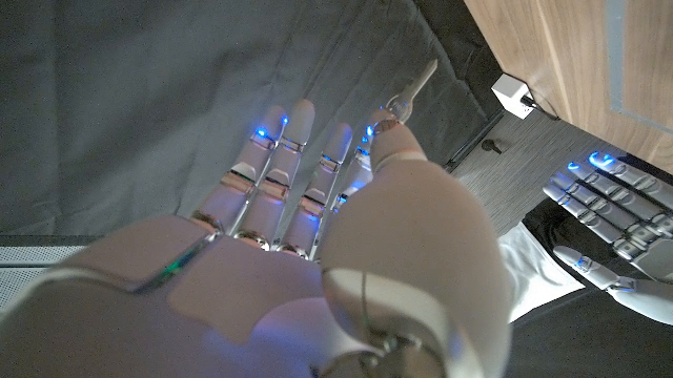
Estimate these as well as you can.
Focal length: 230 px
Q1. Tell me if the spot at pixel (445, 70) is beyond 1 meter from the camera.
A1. no

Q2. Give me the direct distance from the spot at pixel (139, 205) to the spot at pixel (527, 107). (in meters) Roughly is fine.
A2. 1.04 meters

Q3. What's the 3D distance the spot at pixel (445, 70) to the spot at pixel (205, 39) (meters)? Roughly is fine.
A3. 0.61 meters

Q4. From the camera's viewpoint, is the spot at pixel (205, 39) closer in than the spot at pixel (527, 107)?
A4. yes

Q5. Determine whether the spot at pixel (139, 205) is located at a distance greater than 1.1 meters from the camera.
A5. no

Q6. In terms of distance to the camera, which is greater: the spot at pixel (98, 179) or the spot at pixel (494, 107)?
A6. the spot at pixel (494, 107)

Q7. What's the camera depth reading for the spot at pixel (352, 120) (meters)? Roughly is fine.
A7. 0.65 meters

